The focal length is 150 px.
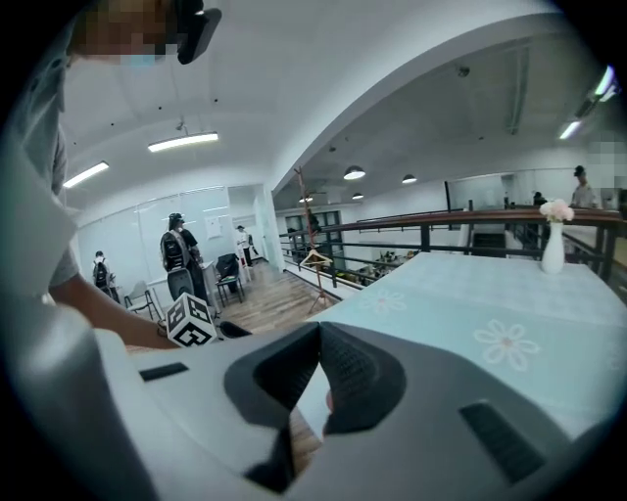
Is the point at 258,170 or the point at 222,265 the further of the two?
the point at 258,170

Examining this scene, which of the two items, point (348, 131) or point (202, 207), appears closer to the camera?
point (202, 207)

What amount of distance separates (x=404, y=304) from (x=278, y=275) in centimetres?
332.2

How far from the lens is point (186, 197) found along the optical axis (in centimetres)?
242.4

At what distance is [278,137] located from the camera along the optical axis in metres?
2.614

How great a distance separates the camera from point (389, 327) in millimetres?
331

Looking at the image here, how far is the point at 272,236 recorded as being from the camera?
3557mm

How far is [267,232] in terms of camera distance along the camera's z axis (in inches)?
149.70

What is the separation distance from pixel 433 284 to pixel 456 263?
0.274 meters

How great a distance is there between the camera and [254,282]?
319.4cm

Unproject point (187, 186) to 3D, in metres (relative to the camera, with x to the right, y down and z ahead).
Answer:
(-2.820, -1.315, 2.398)

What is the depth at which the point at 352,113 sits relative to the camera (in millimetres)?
1176

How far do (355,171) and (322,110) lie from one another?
2.024 metres

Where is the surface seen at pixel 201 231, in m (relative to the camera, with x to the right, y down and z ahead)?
(-2.515, -0.349, 2.643)

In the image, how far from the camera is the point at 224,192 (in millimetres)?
2907

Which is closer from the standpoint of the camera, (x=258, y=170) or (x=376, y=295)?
(x=376, y=295)

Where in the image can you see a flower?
[556,211]

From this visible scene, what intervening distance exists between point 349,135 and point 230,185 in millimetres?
3137
